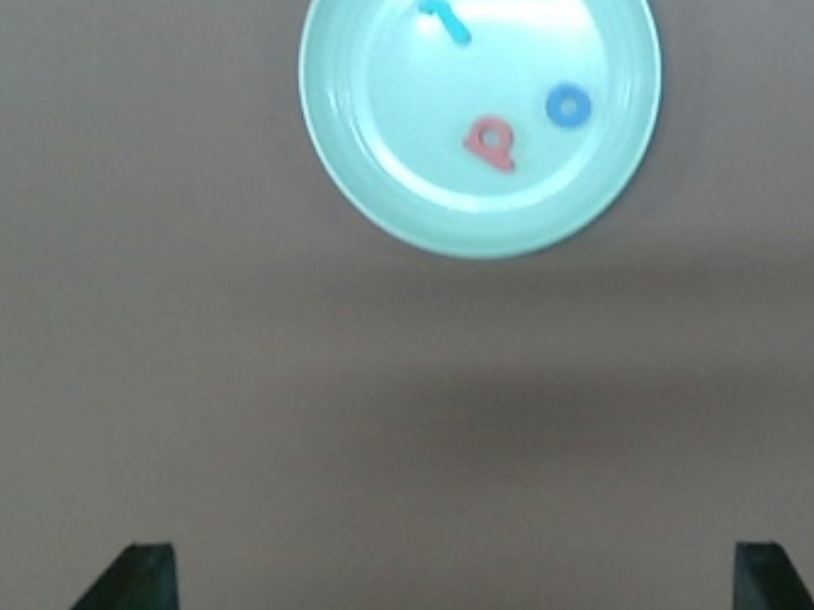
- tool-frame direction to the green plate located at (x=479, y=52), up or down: up
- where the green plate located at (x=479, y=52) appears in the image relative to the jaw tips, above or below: above
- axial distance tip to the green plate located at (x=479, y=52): 37.5 centimeters
